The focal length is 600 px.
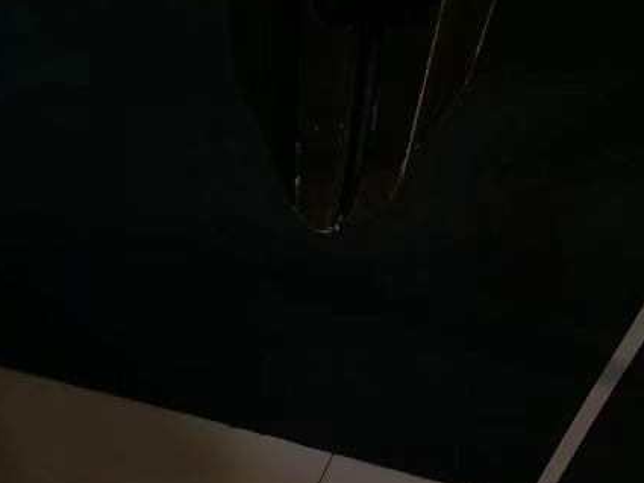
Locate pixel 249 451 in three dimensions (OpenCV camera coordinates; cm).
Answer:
(-10.4, 30.1, 83.5)

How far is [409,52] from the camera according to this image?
2.75 inches

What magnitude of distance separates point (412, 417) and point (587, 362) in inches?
10.66

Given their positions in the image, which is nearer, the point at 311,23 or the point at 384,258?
the point at 311,23

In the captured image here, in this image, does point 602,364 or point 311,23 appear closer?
point 311,23

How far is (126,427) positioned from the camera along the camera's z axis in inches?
31.28

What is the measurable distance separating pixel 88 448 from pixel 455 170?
0.612 m

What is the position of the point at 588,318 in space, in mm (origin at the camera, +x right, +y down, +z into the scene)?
(379, 112, 877)

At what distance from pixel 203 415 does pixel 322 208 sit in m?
0.776

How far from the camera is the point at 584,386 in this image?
91.0 centimetres

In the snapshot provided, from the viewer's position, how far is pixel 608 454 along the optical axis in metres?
0.959

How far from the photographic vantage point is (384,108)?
0.075 m

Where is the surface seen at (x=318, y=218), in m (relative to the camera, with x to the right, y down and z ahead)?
(-0.001, -0.003, 0.093)

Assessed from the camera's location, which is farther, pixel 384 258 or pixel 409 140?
pixel 384 258

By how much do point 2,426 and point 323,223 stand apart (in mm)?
833

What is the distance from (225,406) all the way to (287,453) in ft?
0.392

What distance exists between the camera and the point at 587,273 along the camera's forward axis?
0.855 m

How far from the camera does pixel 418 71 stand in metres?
0.071

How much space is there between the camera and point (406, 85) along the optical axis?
0.237 feet

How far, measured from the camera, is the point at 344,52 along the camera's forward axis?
7.1cm
